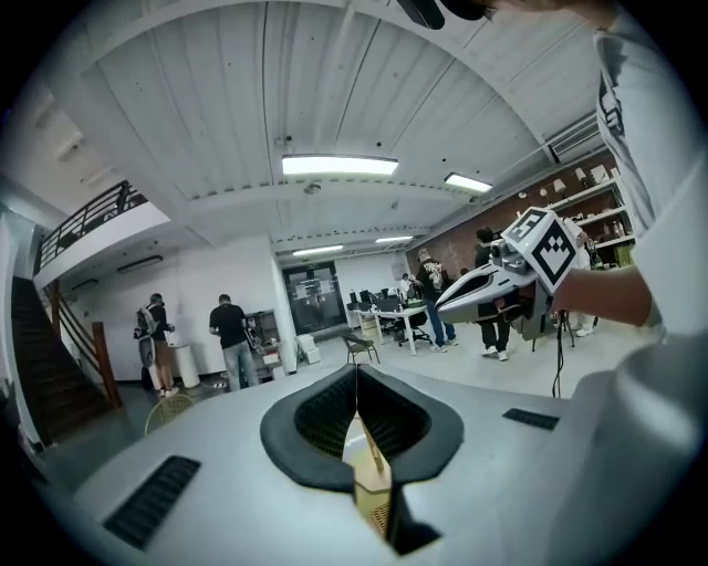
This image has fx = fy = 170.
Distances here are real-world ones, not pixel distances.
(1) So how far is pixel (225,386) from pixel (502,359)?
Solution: 3.81 m
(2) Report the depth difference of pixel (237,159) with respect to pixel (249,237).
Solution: -1.53 m
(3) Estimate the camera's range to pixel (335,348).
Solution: 3.94 m
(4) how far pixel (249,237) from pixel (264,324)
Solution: 1.71 m
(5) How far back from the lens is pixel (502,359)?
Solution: 1.55 m
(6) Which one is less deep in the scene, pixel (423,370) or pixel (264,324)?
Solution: pixel (423,370)
